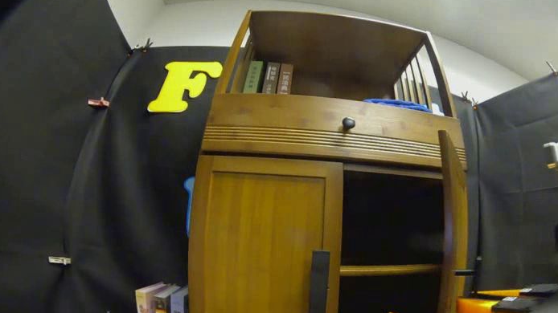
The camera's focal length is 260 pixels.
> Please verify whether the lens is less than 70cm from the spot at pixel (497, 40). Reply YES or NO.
NO
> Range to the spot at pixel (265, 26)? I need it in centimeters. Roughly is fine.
80cm
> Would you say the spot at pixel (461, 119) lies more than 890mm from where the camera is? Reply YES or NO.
YES
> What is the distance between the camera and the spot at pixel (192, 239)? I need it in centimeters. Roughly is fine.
42cm
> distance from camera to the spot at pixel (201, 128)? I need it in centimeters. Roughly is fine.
99cm
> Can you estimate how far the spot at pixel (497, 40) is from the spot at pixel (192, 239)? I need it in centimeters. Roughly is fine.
298cm
